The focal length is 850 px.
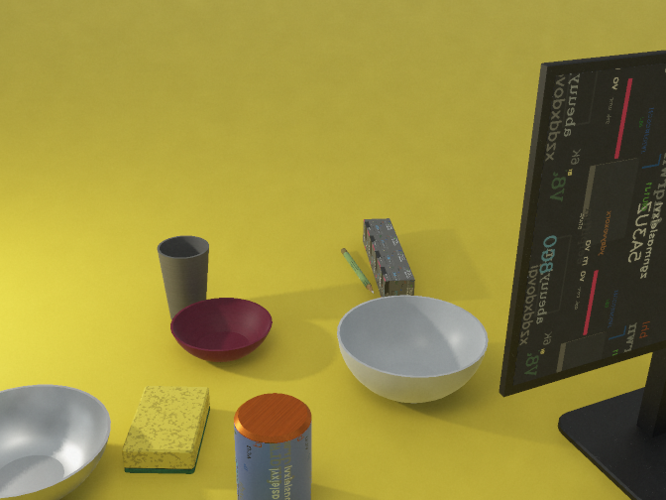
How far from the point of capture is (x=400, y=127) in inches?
75.05

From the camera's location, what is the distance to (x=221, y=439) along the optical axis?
3.122 feet

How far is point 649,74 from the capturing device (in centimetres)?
69.6

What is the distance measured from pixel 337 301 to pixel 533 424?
356mm

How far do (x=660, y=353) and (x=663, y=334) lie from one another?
61 mm

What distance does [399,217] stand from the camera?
1479 mm

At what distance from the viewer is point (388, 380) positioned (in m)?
0.950

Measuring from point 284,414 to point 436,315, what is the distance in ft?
1.107

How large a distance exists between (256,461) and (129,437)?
6.95 inches

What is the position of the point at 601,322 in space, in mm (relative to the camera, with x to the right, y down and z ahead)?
(256, 70, 805)

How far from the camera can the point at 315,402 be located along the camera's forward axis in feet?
3.324

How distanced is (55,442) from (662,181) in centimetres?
67.5

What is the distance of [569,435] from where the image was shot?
0.949 meters

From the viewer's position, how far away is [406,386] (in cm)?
94.8

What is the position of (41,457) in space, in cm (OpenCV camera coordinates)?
(-30.8, 22.0, 91.8)

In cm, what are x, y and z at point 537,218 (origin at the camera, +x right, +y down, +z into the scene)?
(17.2, -2.6, 71.1)

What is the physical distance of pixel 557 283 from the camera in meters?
0.755
